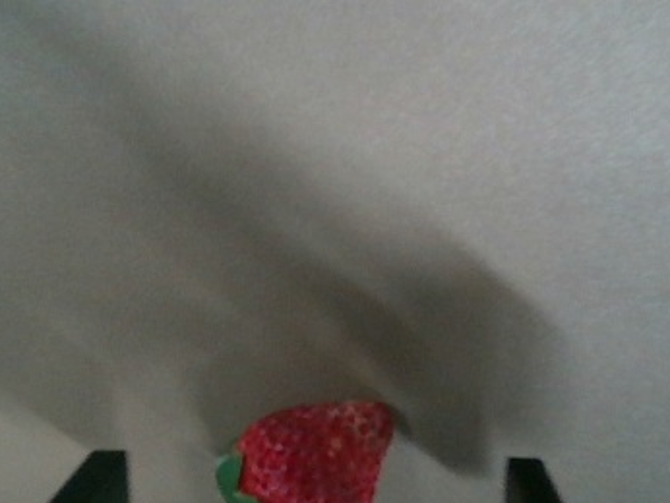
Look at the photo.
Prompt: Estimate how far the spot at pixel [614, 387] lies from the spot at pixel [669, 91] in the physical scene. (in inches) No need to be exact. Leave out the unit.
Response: 2

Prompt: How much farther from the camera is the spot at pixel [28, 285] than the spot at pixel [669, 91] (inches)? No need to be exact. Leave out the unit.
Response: 1

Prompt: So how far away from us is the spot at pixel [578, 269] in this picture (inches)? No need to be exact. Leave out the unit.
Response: 6

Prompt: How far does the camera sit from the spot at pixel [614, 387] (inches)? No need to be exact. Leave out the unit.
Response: 6

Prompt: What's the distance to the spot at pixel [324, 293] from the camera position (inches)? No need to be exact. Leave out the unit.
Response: 6

